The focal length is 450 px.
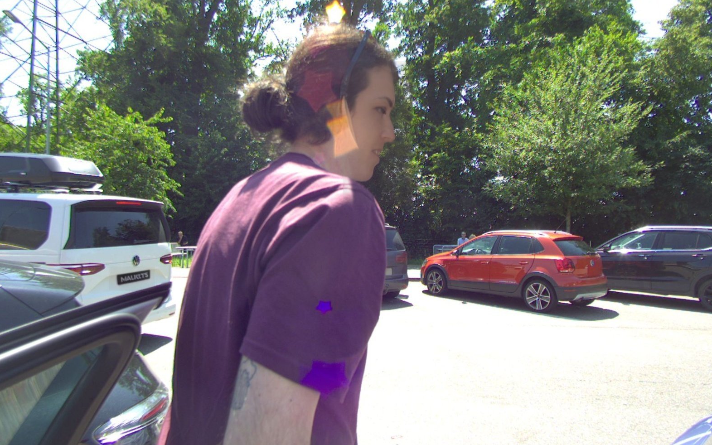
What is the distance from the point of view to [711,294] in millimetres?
8912

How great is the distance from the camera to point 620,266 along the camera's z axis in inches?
394

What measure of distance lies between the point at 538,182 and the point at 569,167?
157cm

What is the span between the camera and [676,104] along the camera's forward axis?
21.4m

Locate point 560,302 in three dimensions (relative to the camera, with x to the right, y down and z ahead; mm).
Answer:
(3901, 1389, 8278)

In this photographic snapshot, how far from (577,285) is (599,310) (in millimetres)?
848

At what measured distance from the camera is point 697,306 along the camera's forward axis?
368 inches

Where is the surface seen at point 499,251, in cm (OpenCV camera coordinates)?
(317, 57, 929)

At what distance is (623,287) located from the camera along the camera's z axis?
33.2 ft

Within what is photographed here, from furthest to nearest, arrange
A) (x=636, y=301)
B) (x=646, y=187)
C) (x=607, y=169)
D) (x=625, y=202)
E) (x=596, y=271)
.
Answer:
(x=646, y=187) > (x=625, y=202) > (x=607, y=169) > (x=636, y=301) > (x=596, y=271)

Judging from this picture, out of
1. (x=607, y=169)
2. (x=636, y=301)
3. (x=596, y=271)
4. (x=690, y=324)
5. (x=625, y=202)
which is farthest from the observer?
(x=625, y=202)

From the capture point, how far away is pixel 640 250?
32.1 ft

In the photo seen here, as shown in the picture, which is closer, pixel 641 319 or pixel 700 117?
pixel 641 319

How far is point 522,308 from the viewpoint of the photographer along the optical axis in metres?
8.59

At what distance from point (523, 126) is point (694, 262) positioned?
10.7 meters

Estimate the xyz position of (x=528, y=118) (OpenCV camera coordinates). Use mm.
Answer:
(8467, -4551, 21057)

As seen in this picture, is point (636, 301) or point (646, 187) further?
point (646, 187)

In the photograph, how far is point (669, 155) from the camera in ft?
67.6

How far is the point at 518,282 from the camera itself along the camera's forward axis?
8820 mm

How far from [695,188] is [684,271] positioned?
53.9ft

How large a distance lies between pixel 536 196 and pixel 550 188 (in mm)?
572

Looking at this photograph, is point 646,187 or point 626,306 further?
point 646,187

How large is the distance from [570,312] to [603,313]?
579 mm
